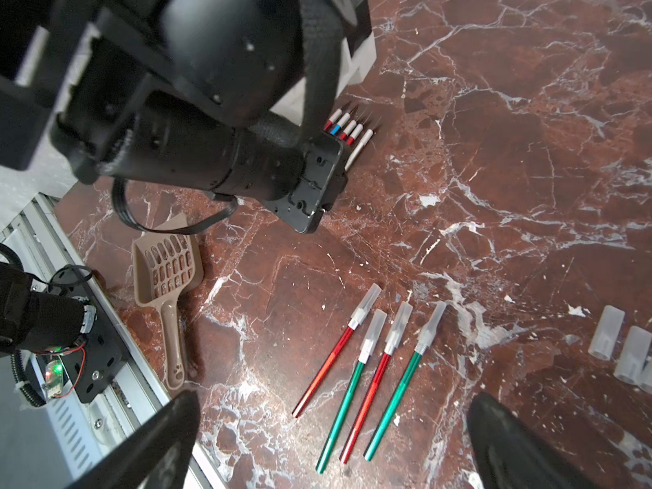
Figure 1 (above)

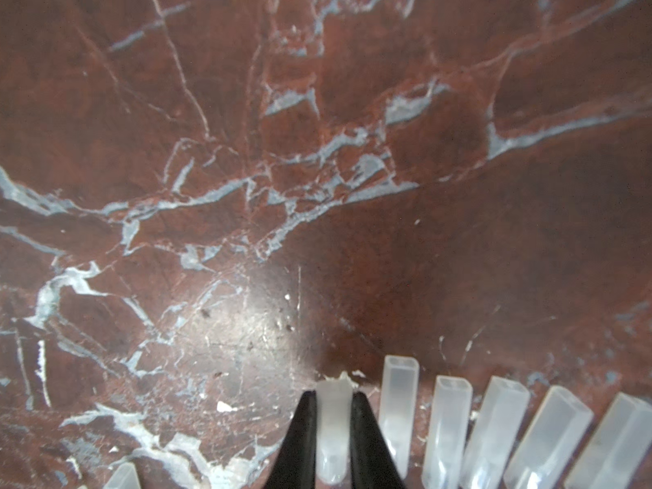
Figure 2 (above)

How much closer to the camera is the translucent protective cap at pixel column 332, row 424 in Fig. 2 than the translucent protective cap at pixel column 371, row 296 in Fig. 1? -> 191 mm
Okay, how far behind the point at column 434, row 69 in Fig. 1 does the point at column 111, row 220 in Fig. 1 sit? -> 85 mm
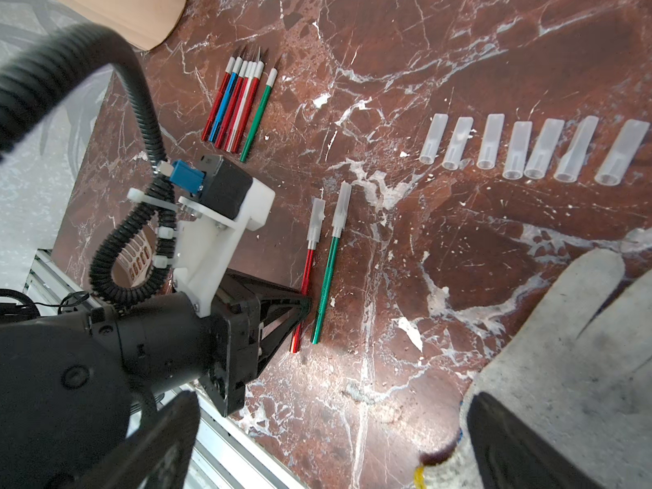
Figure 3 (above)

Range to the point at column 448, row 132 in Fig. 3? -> 235 mm
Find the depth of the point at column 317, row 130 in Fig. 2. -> 84 mm
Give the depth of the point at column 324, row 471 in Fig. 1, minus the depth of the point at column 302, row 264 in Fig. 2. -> 148 mm
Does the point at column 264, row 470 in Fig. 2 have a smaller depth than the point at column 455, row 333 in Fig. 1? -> Yes
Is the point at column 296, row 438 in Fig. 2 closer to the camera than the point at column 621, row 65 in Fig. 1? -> Yes
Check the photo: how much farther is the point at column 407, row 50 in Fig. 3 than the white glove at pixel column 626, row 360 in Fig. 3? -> 109 mm
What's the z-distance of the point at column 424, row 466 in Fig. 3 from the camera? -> 201 mm
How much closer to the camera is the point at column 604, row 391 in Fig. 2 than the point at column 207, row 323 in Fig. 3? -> 87 mm
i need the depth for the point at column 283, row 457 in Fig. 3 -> 255 mm
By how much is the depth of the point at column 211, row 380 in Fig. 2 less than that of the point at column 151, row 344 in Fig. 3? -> 48 mm
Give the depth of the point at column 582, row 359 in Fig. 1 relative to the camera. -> 217 mm
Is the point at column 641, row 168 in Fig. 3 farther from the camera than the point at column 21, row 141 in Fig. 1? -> Yes
